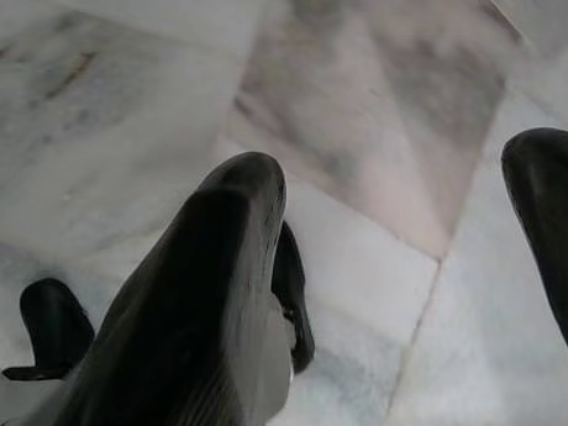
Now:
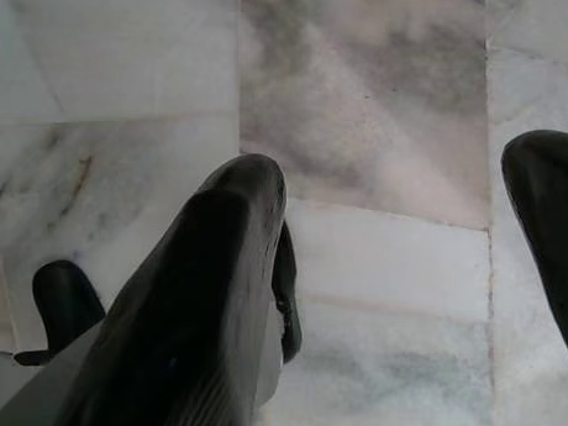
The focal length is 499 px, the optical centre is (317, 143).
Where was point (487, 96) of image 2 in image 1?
[487, 134]
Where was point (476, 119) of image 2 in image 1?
[468, 151]
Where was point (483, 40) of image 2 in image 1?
[504, 78]
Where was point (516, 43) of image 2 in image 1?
[536, 94]
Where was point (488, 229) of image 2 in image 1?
[440, 259]
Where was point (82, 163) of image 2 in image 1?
[83, 56]
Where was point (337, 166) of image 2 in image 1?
[321, 147]
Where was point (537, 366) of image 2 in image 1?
[438, 405]
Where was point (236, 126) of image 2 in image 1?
[239, 74]
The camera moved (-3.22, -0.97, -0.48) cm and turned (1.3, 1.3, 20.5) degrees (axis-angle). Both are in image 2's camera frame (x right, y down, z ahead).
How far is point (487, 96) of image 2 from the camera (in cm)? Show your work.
Match in image 1: (487, 134)
Lens distortion: small
With the camera's turn undone = (487, 134) rotated by (-1.3, -1.3, -20.5) degrees = (463, 89)
Parallax in x = 463 - 487 = -24 px
Pixels from centre = 463 - 317 = 146 px
Depth = (focal length * move right - pixels from centre * move ahead) / parallax = (499 * (-3.22) - 146 * (-0.48)) / (-24) = (-1606.78 - (-70.08)) / (-24) = -1536.7 / (-24) = 64.0 cm
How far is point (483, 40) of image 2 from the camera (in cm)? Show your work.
Match in image 1: (504, 78)
Lens distortion: small
With the camera's turn undone = (504, 78) rotated by (-1.3, -1.3, -20.5) degrees = (459, 31)
Parallax in x = 459 - 483 = -24 px
Pixels from centre = 459 - 317 = 142 px
Depth = (focal length * move right - pixels from centre * move ahead) / parallax = (499 * (-3.22) - 142 * (-0.48)) / (-24) = (-1606.78 - (-68.16)) / (-24) = -1538.62 / (-24) = 64.1 cm
